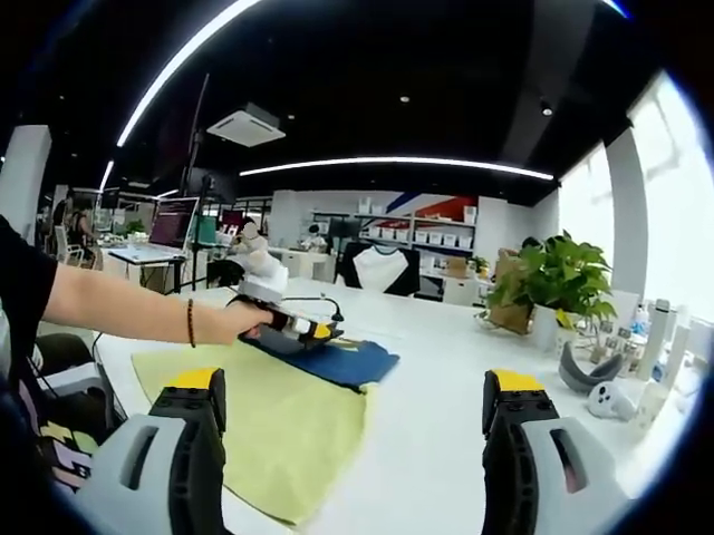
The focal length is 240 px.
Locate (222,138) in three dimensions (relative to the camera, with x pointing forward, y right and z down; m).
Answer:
(3.072, -2.197, -2.150)

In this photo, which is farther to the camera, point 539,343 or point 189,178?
point 189,178

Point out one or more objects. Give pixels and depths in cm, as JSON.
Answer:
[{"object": "desk", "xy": [446, 390], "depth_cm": 34.3}, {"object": "yellow-green template", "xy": [262, 418], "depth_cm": 23.3}]

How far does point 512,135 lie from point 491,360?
10.725ft

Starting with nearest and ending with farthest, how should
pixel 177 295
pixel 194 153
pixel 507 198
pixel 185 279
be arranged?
pixel 177 295, pixel 194 153, pixel 185 279, pixel 507 198

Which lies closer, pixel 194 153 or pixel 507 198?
pixel 194 153

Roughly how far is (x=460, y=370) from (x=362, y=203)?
213.71 inches

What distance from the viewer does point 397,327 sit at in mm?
685

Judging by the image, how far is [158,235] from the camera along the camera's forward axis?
816 mm

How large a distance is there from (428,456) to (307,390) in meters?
0.200

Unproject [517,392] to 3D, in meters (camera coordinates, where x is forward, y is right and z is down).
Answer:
(0.073, 0.071, 0.055)

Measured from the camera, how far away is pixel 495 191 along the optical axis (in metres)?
4.499

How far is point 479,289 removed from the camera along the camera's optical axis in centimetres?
277.1

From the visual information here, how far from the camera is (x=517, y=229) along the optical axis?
14.242ft

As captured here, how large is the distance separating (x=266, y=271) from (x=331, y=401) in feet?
0.706

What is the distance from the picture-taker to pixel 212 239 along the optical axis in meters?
1.811

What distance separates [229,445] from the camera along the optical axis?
0.562 ft

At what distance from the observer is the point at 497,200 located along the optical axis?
4.538 m
